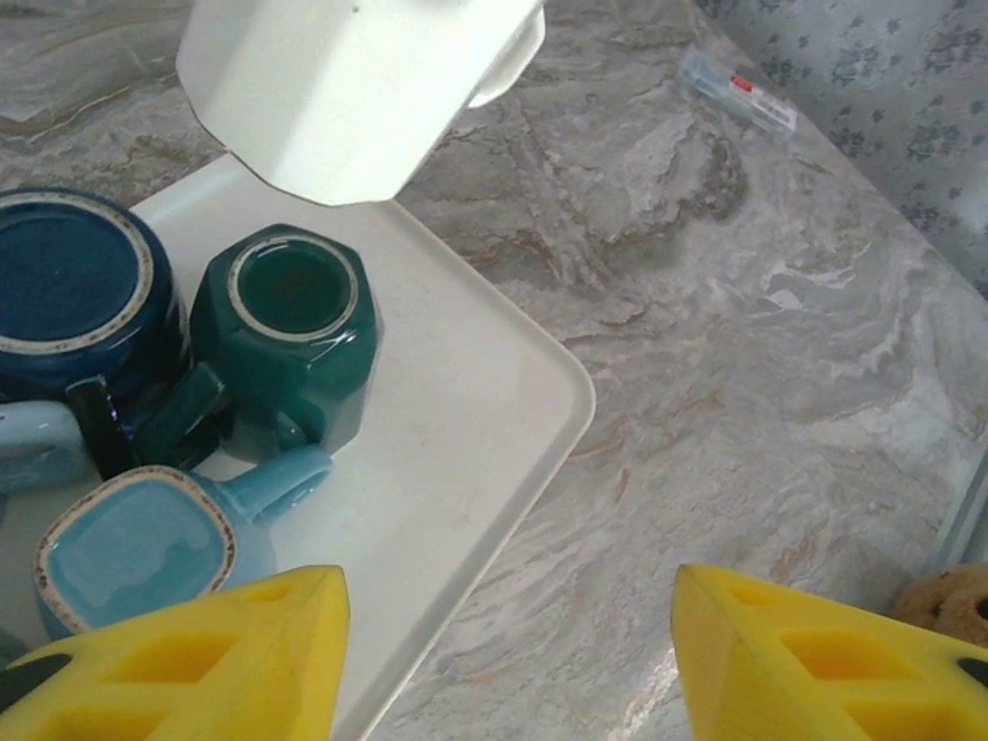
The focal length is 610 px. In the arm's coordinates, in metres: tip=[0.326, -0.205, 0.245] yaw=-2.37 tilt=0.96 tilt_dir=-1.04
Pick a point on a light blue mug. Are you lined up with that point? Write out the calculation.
Light blue mug: at (42, 448)
Where the gripper would land, going straight down: (357, 655)
Gap right in the image ≈ -0.135 m
Gap up in the image ≈ 0.069 m
Image right, in the arm's axes = (cos(yaw), sin(yaw)) = (cos(-2.37), sin(-2.37)) = (-0.717, -0.697)
Image up, in the arm's axes = (-sin(yaw), cos(yaw)) = (0.697, -0.717)
Move = gap right × image right + gap up × image up = -0.135 × (-0.717, -0.697) + 0.069 × (0.697, -0.717) = (0.145, 0.045) m
Goal = tip + move = (0.326, -0.205) + (0.145, 0.045) = (0.471, -0.160) m
Length of the move = √(0.145² + 0.045²) = 0.152 m
Lined up (within 0.02 m)? 0.152 ≥ 0.02, so no
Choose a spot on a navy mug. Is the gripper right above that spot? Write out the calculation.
Navy mug: at (94, 324)
Where the gripper would land, going straight down: (357, 655)
Gap right in the image ≈ -0.117 m
Gap up in the image ≈ 0.106 m
Image right, in the arm's axes = (cos(yaw), sin(yaw)) = (cos(-2.37), sin(-2.37)) = (-0.717, -0.697)
Image up, in the arm's axes = (-sin(yaw), cos(yaw)) = (0.697, -0.717)
Move = gap right × image right + gap up × image up = -0.117 × (-0.717, -0.697) + 0.106 × (0.697, -0.717) = (0.158, 0.006) m
Goal = tip + move = (0.326, -0.205) + (0.158, 0.006) = (0.484, -0.199) m
Length of the move = √(0.158² + 0.006²) = 0.158 m
Lined up (within 0.02 m)? 0.158 ≥ 0.02, so no
